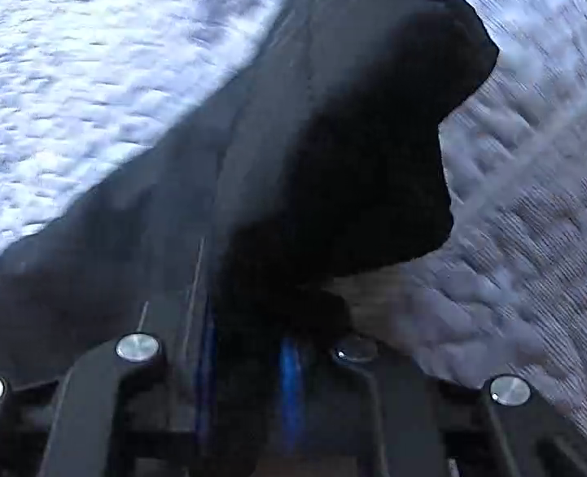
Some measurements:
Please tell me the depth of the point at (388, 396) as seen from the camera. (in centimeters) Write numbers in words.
seven centimetres
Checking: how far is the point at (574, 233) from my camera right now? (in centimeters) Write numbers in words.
twenty-one centimetres
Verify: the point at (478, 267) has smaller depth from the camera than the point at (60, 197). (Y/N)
Y
